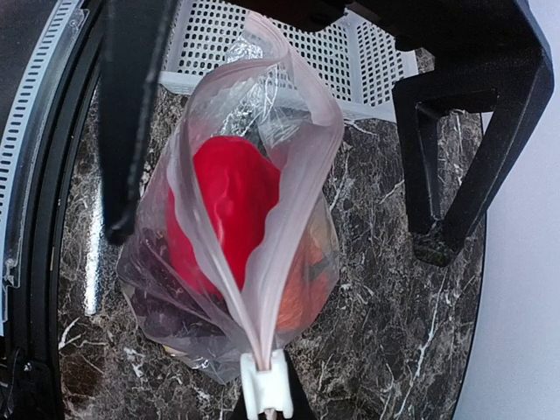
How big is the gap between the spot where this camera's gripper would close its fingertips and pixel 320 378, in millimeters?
350

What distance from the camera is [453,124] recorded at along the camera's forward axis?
49.2 centimetres

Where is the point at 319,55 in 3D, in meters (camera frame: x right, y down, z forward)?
(0.074, -0.239, 0.416)

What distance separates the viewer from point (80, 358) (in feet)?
0.972

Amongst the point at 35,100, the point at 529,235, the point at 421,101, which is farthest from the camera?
the point at 529,235

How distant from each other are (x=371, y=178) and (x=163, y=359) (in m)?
0.379

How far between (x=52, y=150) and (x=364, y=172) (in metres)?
0.432

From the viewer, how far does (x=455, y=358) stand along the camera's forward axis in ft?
1.494

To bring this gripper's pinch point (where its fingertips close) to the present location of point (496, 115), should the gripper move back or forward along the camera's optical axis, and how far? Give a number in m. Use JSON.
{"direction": "back", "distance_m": 0.023}

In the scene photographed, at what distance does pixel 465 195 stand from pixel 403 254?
0.387m

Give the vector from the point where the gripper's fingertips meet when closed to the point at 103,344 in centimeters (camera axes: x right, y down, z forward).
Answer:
(-20.9, 11.4, 21.4)

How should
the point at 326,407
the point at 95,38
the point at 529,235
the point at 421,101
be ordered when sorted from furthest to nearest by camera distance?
the point at 529,235
the point at 326,407
the point at 95,38
the point at 421,101

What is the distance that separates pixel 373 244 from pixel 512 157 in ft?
1.189

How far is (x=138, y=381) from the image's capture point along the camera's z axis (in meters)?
0.315

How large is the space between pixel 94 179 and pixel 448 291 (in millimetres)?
575

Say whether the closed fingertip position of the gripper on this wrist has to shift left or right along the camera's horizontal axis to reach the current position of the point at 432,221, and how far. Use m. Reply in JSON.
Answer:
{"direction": "right", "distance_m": 0.053}

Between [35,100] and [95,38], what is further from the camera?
[95,38]

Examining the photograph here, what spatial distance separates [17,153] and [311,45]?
0.452 meters

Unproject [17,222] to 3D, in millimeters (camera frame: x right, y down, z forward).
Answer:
(-322, 15, 286)

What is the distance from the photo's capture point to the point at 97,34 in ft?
1.083

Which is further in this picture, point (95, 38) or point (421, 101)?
point (95, 38)

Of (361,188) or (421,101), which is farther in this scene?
(361,188)

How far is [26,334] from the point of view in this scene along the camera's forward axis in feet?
0.906

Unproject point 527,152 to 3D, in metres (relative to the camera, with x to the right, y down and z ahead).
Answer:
(0.501, -0.114, 0.432)

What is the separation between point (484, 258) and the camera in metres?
0.500

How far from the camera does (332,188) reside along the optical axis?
40.6 centimetres

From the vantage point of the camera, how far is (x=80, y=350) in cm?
29.8
